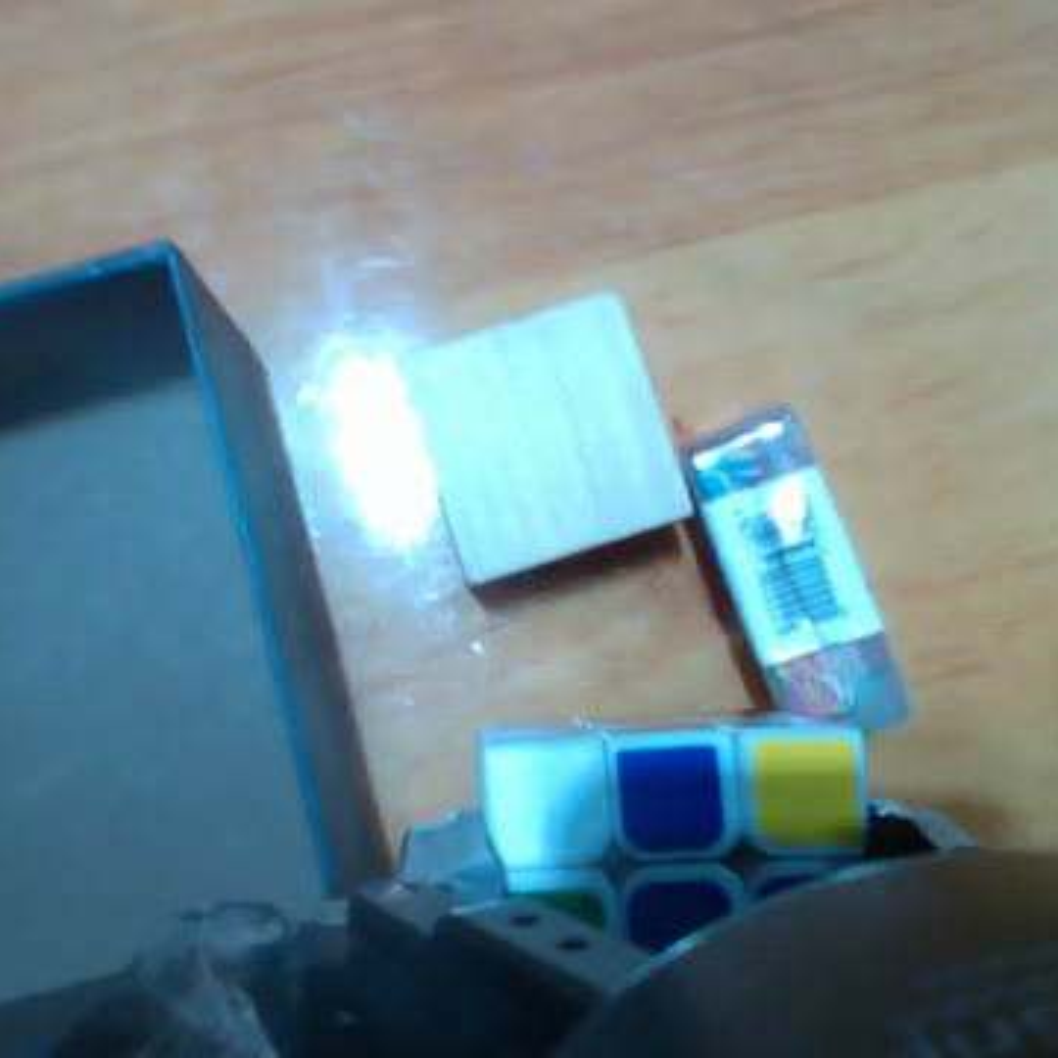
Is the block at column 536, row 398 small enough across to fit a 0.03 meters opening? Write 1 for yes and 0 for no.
0
